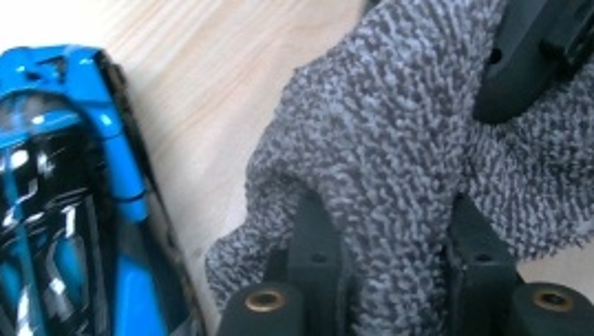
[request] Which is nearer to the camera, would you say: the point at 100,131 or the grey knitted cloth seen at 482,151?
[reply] grey knitted cloth seen at 482,151
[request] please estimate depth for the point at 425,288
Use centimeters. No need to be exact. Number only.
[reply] 8
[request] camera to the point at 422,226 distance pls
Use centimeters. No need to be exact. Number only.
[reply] 8
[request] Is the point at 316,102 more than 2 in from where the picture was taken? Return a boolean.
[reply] true
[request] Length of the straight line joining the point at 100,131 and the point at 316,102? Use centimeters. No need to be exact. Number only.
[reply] 10
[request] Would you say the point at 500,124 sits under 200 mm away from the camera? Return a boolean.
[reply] true
